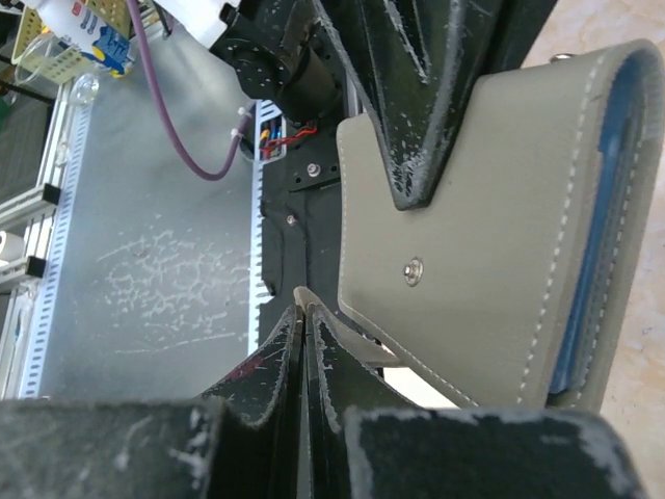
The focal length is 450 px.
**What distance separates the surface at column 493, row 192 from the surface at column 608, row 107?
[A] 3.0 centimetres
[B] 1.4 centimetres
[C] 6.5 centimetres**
[A]

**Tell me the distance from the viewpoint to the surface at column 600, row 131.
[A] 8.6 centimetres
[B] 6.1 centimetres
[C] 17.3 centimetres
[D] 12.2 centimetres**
[A]

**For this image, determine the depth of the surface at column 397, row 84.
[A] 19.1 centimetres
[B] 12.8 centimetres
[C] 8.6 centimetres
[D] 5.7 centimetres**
[B]

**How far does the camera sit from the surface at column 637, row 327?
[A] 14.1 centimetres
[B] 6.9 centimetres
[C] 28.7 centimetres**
[C]

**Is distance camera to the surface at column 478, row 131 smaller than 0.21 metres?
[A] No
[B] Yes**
[B]

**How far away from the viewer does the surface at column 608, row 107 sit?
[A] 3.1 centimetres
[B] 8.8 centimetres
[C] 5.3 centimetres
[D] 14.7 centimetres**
[B]

